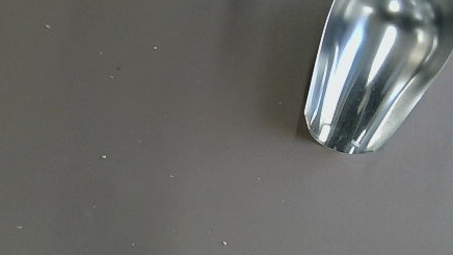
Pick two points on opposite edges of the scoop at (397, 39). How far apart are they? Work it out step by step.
Real span ≈ 9.5 cm
Edge pixels: (326, 21), (450, 54)
Apparent span = √((450 − 326)² + (54 − 21)²) = 128 px
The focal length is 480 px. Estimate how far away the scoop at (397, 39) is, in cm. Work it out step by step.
Distance = focal length × real span ÷ apparent span = 480 × 9.5 ÷ 128 = 35.6 cm
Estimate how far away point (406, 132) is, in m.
0.395
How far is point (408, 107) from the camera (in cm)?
37.1
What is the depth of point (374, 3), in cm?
36.6
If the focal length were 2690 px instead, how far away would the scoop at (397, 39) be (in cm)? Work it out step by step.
Distance = focal length × real span ÷ apparent span = 2690 × 9.5 ÷ 128 = 199.6 cm
